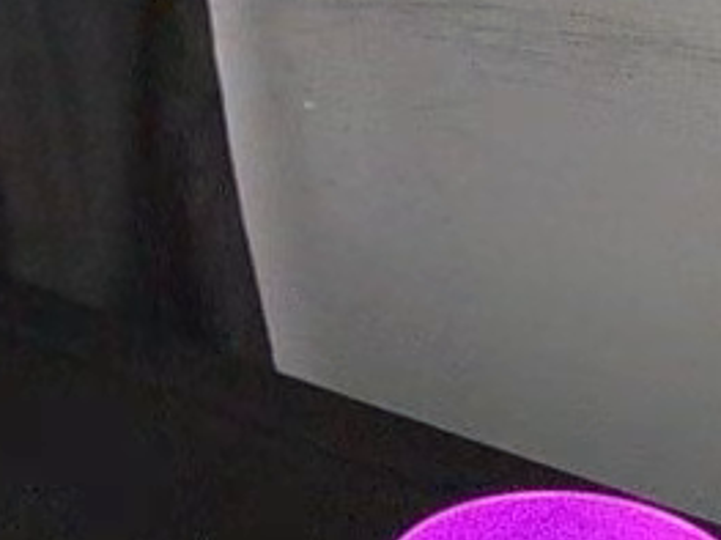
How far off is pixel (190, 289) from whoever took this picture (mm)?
942 millimeters
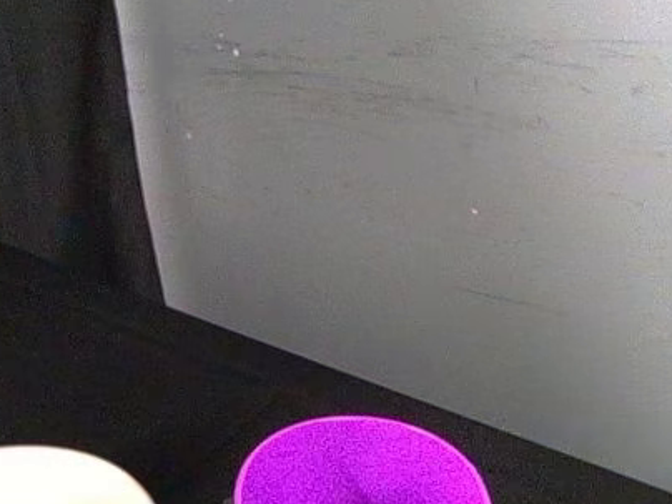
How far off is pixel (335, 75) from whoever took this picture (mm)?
743 millimeters
